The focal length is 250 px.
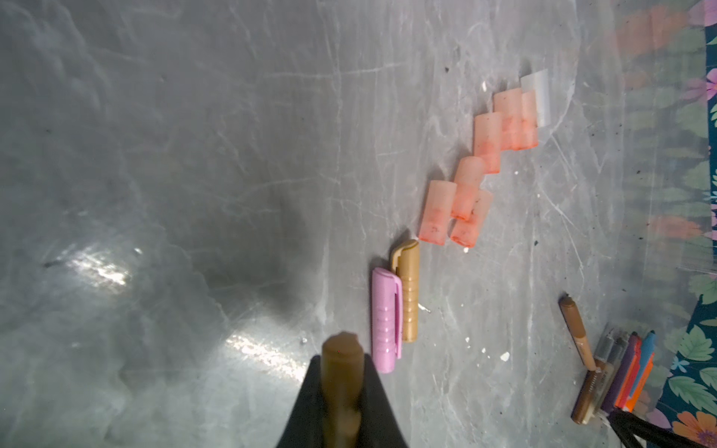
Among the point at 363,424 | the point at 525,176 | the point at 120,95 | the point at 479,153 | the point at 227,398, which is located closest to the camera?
the point at 363,424

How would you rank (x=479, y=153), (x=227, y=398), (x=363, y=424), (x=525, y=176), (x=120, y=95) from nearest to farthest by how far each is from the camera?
(x=363, y=424) → (x=120, y=95) → (x=227, y=398) → (x=479, y=153) → (x=525, y=176)

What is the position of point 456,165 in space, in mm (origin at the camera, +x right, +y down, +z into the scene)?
(74, -38, 165)

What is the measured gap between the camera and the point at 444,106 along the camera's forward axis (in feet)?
0.503

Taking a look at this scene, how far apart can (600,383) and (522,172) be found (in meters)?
0.330

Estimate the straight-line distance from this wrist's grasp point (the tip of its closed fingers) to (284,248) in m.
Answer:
0.057

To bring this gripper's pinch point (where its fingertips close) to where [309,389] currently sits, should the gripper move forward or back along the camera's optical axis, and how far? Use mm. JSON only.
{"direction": "back", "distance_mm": 20}

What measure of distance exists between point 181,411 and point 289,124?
0.129 meters

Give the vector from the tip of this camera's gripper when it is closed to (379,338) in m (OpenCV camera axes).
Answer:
(0.021, 0.010, 0.051)

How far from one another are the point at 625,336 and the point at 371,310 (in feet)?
1.535

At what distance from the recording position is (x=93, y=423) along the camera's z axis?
9.7 cm

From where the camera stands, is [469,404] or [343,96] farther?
[469,404]

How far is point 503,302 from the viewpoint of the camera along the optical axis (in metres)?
0.213

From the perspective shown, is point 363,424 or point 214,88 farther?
point 214,88

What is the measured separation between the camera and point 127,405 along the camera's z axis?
0.332 feet

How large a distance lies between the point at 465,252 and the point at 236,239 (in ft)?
0.505

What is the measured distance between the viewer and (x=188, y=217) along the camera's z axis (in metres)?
0.101

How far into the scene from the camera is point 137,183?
0.304ft

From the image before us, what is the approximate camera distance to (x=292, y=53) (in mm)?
110

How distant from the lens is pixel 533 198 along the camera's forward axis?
0.694ft

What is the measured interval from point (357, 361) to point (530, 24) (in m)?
0.240

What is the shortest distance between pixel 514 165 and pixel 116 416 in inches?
10.57

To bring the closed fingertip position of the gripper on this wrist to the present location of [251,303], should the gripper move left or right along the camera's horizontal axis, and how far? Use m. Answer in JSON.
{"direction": "left", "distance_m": 0.043}

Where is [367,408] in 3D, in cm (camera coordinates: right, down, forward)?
(0.6, 4.6, 6.8)

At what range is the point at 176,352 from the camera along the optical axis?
10.6 centimetres

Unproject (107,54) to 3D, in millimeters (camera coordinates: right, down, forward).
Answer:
(-79, -55, 84)

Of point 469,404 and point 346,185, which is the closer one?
point 346,185
